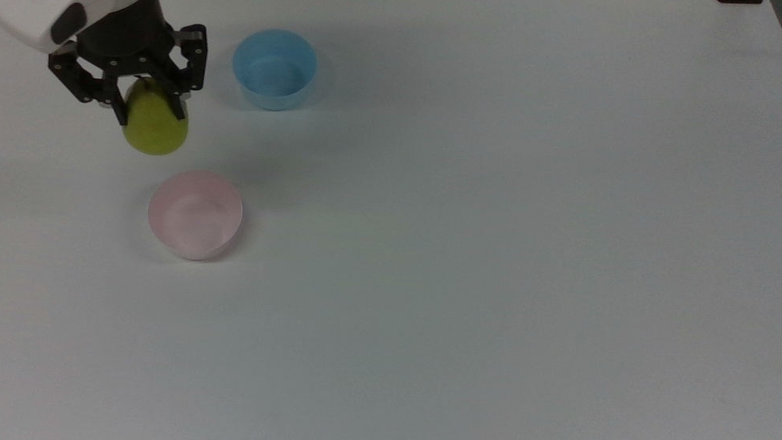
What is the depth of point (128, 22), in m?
0.55
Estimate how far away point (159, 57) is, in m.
0.62
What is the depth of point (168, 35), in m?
0.61
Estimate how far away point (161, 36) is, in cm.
60.3
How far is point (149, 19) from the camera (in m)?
0.57
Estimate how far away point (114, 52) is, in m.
0.57
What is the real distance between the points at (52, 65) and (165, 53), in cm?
9.7
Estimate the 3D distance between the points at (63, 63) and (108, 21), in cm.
9.3
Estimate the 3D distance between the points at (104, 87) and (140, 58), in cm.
5.3
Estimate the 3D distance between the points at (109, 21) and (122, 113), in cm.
15.1
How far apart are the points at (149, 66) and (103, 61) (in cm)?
4.1
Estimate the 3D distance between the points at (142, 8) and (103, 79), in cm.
10.2
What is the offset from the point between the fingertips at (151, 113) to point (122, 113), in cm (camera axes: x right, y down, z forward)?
-2.4, 0.4, -2.2
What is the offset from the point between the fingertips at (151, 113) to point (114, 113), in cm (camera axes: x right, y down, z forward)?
-3.0, 0.5, -2.5
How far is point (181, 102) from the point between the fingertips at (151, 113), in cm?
4.0
